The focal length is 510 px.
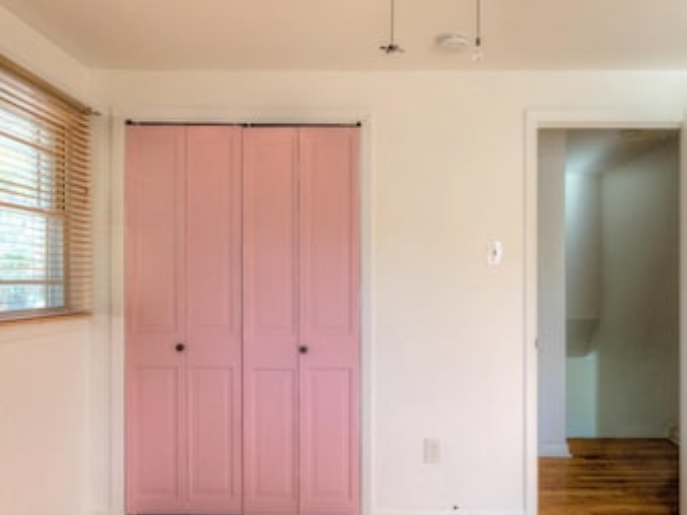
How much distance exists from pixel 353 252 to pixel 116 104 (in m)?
1.47

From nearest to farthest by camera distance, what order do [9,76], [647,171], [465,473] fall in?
[9,76]
[465,473]
[647,171]

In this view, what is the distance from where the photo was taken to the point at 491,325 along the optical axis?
8.48 feet

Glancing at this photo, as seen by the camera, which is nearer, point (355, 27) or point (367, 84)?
point (355, 27)

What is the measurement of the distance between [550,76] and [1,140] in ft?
8.34

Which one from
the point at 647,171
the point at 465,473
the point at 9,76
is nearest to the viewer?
the point at 9,76

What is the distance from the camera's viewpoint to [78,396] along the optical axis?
8.65ft

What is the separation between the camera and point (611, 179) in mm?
4187

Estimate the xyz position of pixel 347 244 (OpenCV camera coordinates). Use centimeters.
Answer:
(3, -7, 264)

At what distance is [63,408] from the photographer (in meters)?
2.51

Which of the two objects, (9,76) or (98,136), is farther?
(98,136)

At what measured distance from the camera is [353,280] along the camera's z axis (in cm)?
264

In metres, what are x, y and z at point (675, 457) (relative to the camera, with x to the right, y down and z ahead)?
(2.36, 1.42, 3.42)

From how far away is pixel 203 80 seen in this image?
273 centimetres

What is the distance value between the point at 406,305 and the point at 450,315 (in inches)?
9.4

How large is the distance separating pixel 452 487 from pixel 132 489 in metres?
1.67

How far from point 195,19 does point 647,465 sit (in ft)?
12.4

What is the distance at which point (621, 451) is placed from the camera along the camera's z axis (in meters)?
3.59

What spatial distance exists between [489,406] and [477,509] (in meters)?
0.53

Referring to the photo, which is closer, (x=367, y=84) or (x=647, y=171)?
(x=367, y=84)

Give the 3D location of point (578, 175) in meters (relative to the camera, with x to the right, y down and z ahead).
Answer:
(2.06, -0.71, 4.32)

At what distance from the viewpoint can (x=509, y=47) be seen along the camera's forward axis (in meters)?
2.35

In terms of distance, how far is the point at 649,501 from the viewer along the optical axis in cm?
273
